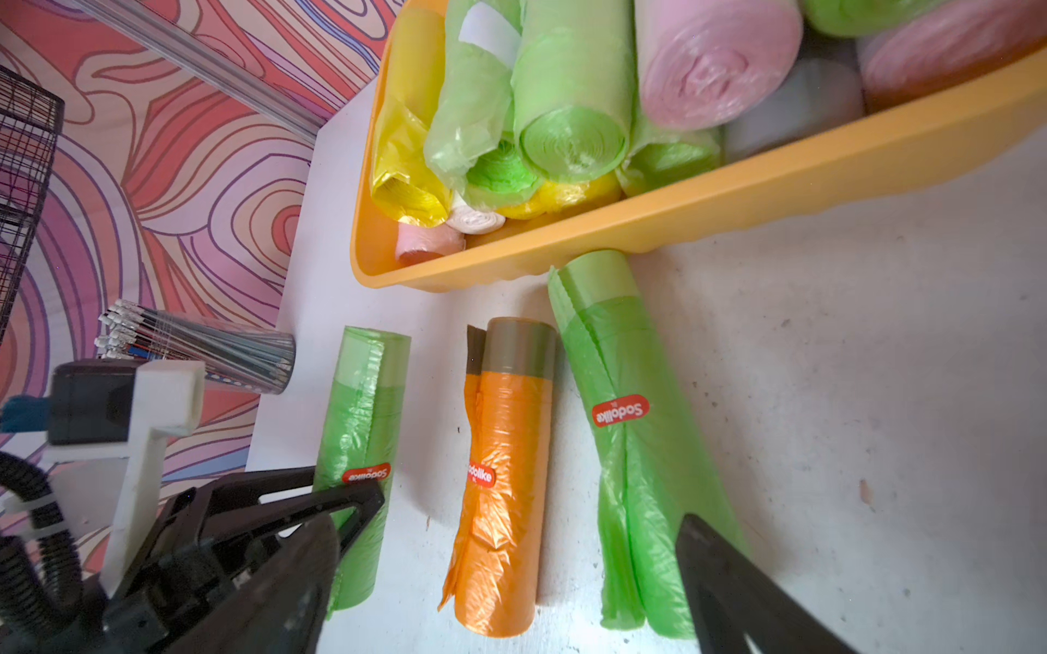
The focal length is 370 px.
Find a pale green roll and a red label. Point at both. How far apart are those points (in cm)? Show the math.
Pale green roll: at (576, 60), depth ≈ 14.1 cm
Red label: at (630, 407), depth ≈ 15.3 cm
Offset across the image ≈ 12.9 cm
Depth offset = 15.3 - 14.1 = 1.2 cm
Total distance = √(offset across the image² + depth offset²) = √(12.9² + 1.2²) = 13.0 cm
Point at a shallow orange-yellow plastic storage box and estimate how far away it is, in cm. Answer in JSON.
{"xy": [907, 148], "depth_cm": 9.6}
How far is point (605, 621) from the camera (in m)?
0.13
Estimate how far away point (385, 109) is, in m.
0.23
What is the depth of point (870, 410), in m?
0.14
